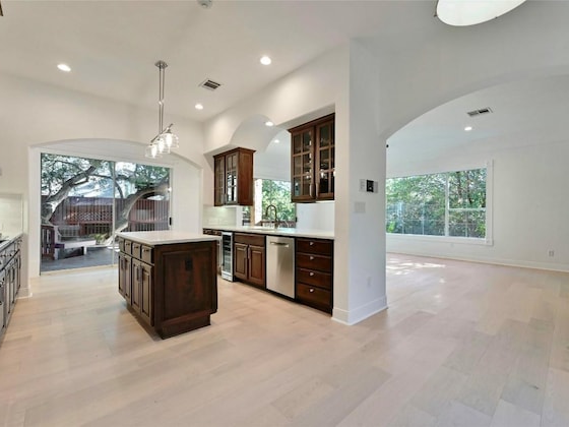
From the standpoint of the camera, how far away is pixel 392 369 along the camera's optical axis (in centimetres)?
203

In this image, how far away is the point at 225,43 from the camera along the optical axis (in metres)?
3.08

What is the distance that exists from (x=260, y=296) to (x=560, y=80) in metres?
4.97

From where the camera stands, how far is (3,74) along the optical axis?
3.78 m

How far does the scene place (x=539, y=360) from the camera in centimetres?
213

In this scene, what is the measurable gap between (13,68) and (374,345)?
534 cm

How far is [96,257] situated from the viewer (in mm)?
5985

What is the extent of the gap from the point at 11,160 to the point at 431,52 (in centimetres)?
539

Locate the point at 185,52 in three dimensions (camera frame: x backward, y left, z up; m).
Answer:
(-3.28, 1.14, 1.86)

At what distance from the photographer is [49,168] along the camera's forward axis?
549cm

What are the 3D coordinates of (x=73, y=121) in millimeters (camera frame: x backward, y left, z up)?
(-4290, 3149, 1373)

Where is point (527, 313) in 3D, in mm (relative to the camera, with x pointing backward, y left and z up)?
(-3113, -2782, -1145)

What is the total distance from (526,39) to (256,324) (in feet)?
11.8

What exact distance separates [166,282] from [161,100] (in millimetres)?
3147

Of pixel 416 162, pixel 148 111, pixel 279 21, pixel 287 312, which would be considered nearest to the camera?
pixel 279 21

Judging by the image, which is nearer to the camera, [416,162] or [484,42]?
[484,42]

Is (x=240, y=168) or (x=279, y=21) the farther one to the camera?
(x=240, y=168)

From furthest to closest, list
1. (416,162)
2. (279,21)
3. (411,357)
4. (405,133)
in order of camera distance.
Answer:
(416,162), (405,133), (279,21), (411,357)

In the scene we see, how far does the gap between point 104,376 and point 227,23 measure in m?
3.19

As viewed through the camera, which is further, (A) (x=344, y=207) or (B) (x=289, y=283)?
(B) (x=289, y=283)

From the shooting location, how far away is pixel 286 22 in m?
2.73

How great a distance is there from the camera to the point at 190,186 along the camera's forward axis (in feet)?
23.0

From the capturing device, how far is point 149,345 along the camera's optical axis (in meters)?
2.46
